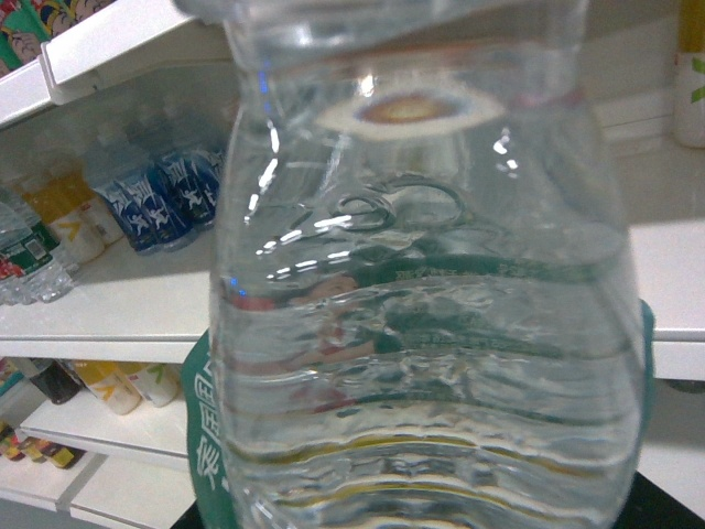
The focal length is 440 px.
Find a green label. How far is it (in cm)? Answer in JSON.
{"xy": [28, 254], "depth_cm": 73.4}
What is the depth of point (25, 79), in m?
0.337
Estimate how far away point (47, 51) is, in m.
0.315
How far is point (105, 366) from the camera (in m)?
0.877
